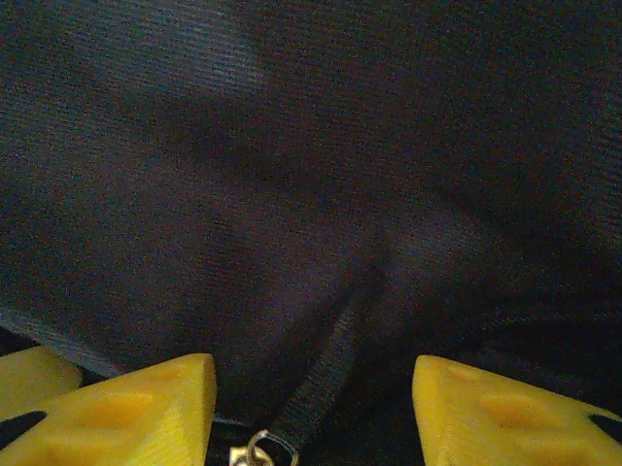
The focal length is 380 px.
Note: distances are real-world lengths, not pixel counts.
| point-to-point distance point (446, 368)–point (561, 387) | 39mm |
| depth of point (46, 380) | 107mm |
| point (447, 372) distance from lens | 79mm |
